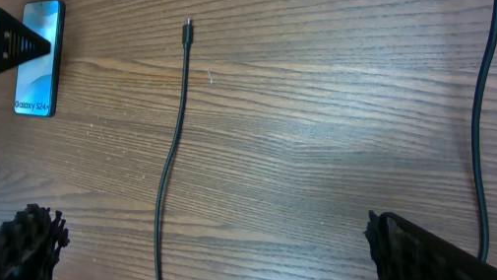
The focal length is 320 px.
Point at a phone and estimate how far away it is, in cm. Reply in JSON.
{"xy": [44, 13], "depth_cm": 42.8}
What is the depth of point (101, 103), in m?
0.391
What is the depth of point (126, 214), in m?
0.368
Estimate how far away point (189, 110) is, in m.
0.343
